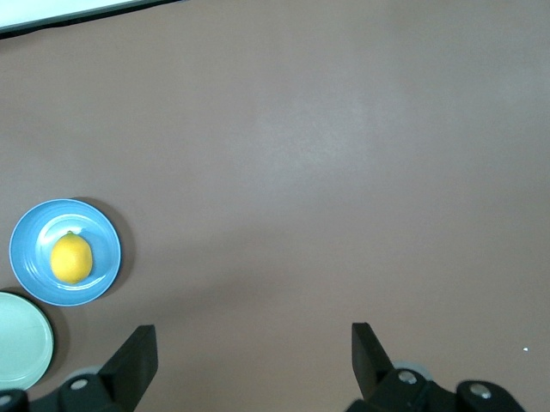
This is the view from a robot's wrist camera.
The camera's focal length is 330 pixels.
What distance is pixel (186, 235) from the camera at? Tell me briefly.

Roughly 626 millimetres.

What distance is pixel (277, 159) from the camera at? Tell me briefly.

Roughly 622 millimetres.

What distance is pixel (4, 148) from the camera at? Tell me briefly.

Roughly 607 millimetres.

What distance is pixel (492, 111) from the camera at? Tell me briefly.

Roughly 626 millimetres.

What distance is pixel (265, 398) from the camera at? Tell me briefly.

Roughly 651 millimetres.

What distance is pixel (430, 115) from the camera at? Tell me briefly.

Roughly 624 millimetres.

